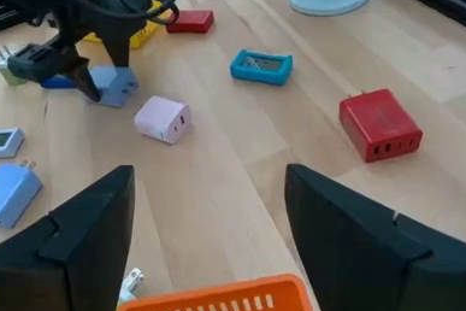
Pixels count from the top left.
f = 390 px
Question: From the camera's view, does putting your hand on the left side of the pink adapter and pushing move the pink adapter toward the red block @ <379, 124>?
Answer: yes

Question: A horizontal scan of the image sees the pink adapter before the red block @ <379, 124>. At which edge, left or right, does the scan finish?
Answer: right

